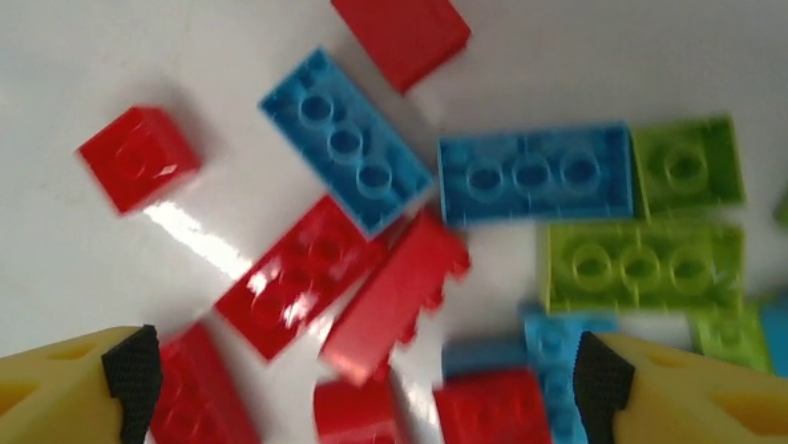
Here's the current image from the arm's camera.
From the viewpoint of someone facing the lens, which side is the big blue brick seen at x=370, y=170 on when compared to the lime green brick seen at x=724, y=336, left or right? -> right
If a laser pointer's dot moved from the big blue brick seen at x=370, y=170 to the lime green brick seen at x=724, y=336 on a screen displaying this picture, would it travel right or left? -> right
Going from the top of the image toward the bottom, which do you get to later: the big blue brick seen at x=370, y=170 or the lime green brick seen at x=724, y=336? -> the lime green brick
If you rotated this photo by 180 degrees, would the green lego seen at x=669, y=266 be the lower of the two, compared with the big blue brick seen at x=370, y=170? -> no
